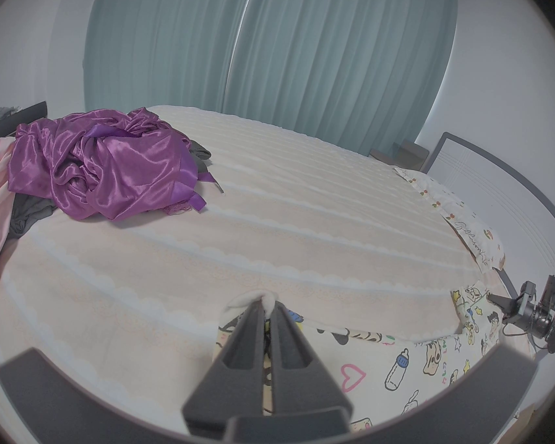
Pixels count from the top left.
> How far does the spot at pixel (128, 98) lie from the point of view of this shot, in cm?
I'd estimate 89.2 centimeters.
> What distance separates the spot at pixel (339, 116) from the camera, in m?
1.112 meters from the camera.
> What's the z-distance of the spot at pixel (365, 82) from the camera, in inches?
That's 37.0 inches.
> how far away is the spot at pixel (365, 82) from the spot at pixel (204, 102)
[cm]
Around 122.3 centimeters.
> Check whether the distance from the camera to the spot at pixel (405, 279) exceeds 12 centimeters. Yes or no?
Yes
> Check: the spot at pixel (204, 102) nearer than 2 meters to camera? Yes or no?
Yes
